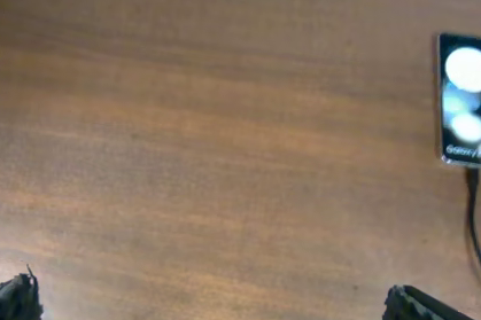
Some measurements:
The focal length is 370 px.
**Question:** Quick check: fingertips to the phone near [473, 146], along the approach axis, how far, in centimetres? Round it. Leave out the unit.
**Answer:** 31

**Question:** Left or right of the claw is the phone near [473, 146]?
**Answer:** right

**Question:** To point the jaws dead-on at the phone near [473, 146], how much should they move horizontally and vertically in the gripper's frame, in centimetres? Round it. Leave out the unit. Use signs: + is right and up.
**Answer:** 28, -8

